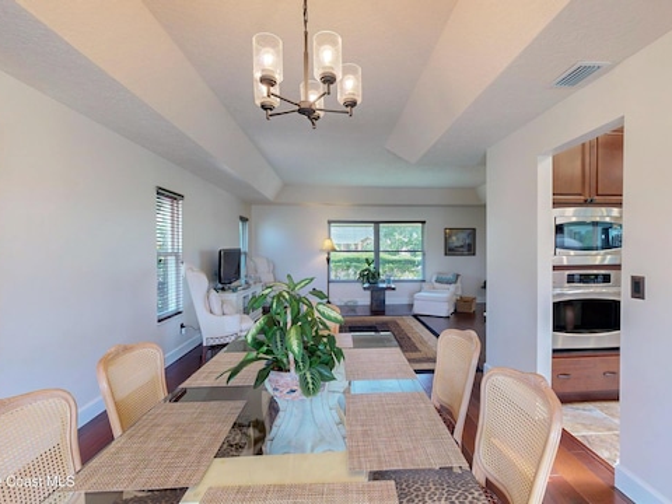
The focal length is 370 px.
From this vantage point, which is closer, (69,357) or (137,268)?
(69,357)

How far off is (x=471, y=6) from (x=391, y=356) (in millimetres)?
2001

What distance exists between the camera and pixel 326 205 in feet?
27.2

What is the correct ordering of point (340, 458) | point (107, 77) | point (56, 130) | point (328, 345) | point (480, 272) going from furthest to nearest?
point (480, 272), point (56, 130), point (107, 77), point (328, 345), point (340, 458)

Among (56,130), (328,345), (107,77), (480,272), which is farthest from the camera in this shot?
(480,272)

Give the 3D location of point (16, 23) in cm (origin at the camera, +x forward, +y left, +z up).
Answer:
(169, 137, 99)

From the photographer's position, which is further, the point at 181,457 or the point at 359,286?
the point at 359,286

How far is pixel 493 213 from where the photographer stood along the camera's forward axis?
11.1 ft

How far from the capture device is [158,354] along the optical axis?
175 cm

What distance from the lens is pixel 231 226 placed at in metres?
6.73

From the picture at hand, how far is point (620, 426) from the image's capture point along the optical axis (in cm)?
189

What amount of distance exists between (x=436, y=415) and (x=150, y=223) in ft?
11.7

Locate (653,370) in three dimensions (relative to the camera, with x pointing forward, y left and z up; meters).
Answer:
(1.70, -1.57, -0.58)

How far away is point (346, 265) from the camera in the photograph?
8535mm

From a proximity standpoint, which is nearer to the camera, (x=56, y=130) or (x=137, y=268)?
(x=56, y=130)

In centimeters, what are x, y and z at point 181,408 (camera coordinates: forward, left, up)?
(141, 57, -58)

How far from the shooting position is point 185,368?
4.17 meters

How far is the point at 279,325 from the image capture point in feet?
4.29

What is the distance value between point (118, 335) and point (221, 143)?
2.09 metres

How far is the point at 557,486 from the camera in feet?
6.31

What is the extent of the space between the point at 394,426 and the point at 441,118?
251 cm

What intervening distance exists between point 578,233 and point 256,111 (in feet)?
10.3

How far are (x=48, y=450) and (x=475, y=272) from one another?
8429mm
